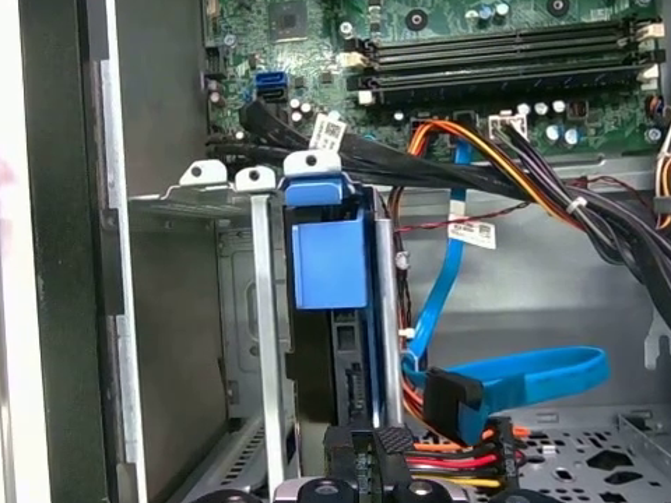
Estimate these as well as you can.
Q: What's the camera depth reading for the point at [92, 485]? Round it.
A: Around 0.16 m
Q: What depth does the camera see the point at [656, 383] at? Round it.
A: Around 0.31 m
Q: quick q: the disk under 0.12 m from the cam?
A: No
